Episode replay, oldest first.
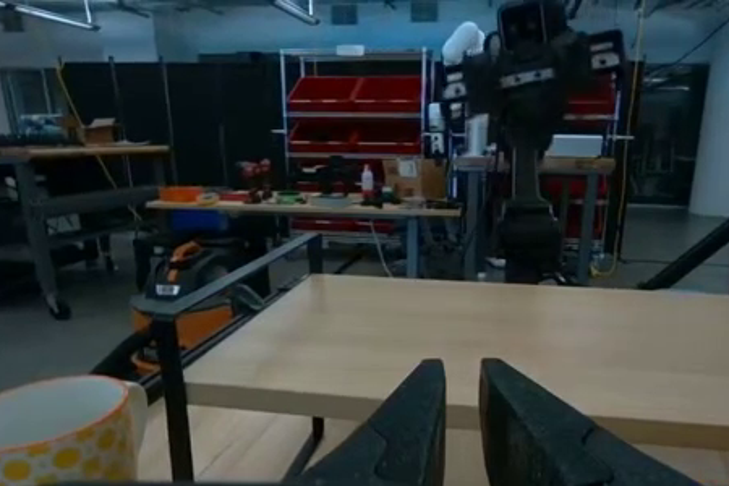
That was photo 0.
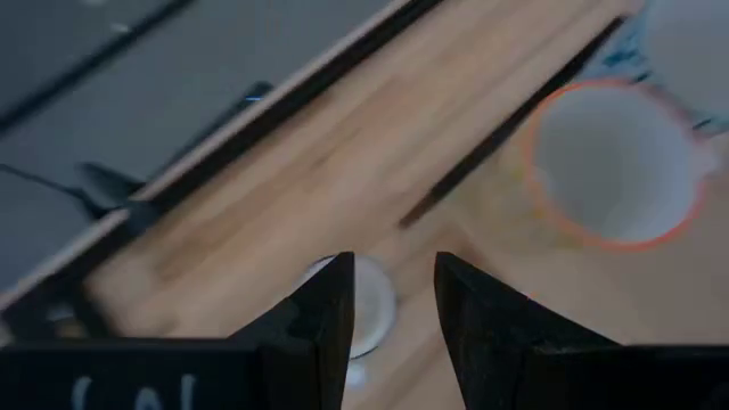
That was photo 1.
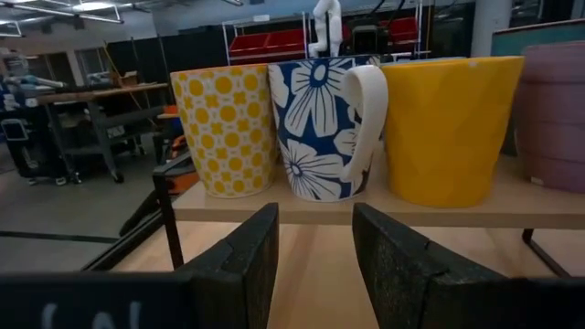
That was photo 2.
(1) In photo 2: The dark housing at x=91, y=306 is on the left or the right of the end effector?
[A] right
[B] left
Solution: [B] left
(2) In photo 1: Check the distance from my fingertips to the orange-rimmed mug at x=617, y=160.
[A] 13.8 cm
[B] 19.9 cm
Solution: [A] 13.8 cm
